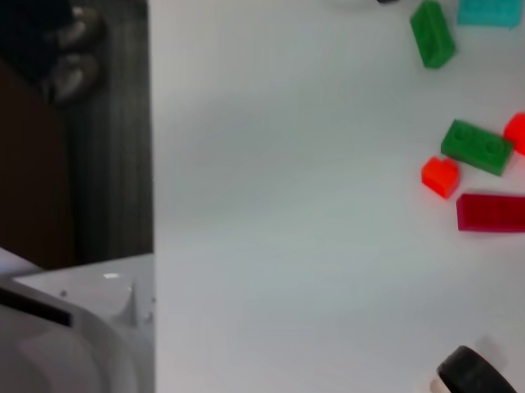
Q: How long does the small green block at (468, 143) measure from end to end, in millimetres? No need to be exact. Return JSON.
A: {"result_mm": 31}
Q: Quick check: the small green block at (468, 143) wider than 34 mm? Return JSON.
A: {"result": false}
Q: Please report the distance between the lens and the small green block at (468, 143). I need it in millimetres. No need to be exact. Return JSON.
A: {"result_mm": 297}
